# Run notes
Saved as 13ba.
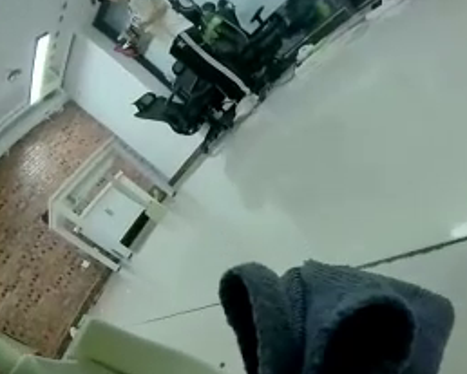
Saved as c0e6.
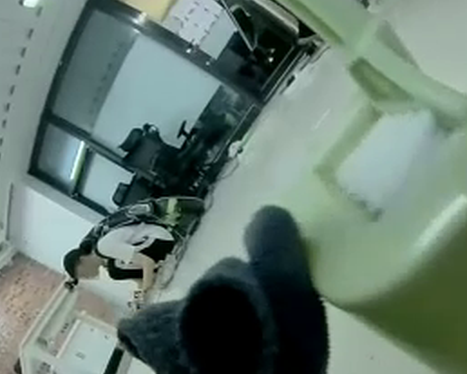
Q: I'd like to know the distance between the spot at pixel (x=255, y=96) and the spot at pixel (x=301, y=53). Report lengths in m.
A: 0.7m
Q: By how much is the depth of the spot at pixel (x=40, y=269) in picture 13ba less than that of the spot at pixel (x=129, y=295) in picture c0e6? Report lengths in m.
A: 0.7m
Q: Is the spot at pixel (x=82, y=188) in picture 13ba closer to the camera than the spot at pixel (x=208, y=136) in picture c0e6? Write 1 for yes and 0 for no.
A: 1
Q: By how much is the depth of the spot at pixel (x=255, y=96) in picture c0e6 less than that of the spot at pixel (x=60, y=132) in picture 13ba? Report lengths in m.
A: 1.1m
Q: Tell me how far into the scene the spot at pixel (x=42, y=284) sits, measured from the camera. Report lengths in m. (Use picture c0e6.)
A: 4.0m
